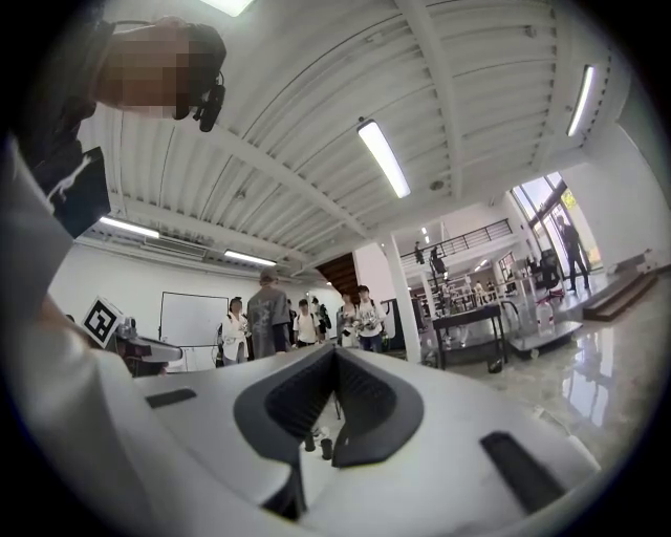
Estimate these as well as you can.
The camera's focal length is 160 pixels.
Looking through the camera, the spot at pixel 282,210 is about 245.1 cm away.
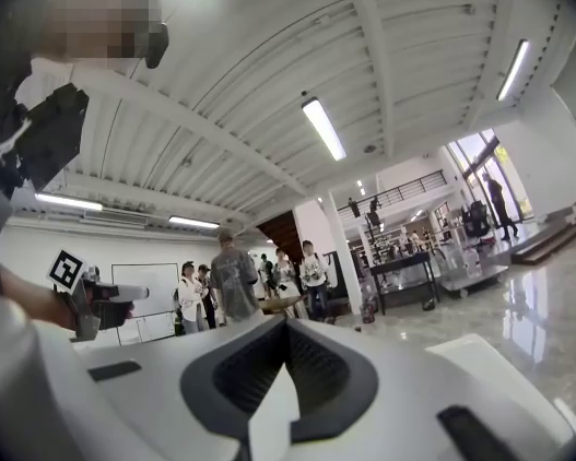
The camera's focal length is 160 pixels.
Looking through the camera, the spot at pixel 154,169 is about 194.4 cm away.
